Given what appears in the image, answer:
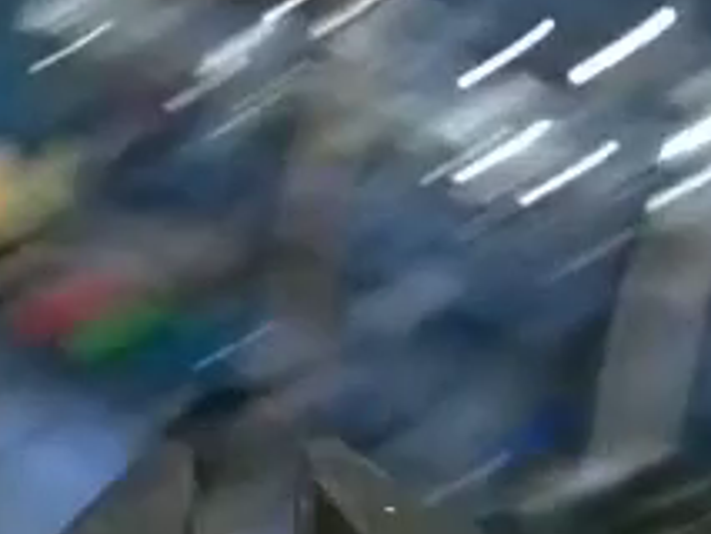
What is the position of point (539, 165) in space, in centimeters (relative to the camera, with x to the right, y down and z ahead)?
(41.2, -23.8, 268.3)

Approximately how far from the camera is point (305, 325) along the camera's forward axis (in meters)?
2.798

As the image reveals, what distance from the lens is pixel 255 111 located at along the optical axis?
2.850 metres

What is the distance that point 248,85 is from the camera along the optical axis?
2.857 m

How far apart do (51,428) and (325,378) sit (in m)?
0.755

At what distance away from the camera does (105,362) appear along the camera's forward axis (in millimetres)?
2883

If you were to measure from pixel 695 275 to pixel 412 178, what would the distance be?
2.206ft

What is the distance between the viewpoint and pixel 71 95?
9.659 feet

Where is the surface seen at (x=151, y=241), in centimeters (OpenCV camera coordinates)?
(-55.6, -6.8, 289.1)

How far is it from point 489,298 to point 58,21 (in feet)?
4.581

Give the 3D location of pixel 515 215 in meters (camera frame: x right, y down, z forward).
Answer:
(0.361, -0.121, 2.693)

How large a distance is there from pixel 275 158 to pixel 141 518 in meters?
2.778

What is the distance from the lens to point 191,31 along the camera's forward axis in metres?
2.888

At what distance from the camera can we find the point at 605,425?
2.617 meters

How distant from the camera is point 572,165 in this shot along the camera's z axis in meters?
2.663

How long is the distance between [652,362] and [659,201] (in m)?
0.361

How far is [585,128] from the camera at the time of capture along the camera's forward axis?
2.654m
